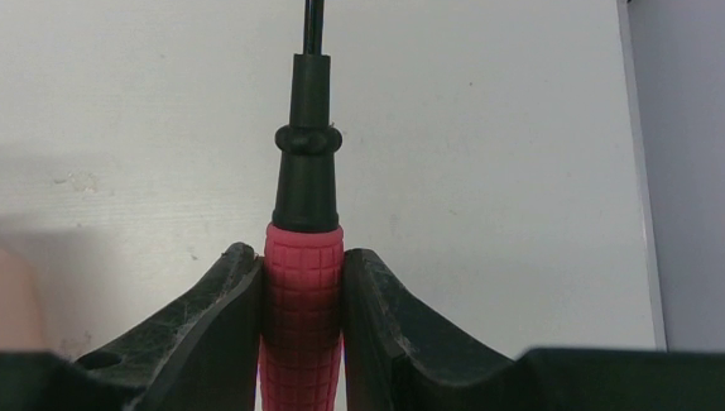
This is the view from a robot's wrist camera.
1. Estimate the real-world distance between the surface at [318, 387] and the screwdriver seen at [301, 348].
1.2 cm
2. Of the surface at [406, 187] and the screwdriver seen at [301, 348], which has the smaller depth?
[A] the surface at [406, 187]
[B] the screwdriver seen at [301, 348]
B
3. How far does the surface at [8, 343] sit from the surface at [67, 146]?
[A] 29.6 cm
[B] 18.0 cm
[C] 48.8 cm
[D] 11.0 cm
B
4. What is the depth value of the surface at [8, 343]?
[A] 51.7 cm
[B] 35.5 cm
[C] 24.4 cm
B
5. Estimate the distance that separates the surface at [406, 187] and the surface at [361, 215].
[A] 4.8 cm
[B] 7.6 cm
A
6. camera to the surface at [361, 215] distance pls
[A] 29.1 cm
[B] 49.2 cm
B
7. From the camera, how far is the surface at [412, 221]?
[A] 25.4 cm
[B] 49.9 cm
B
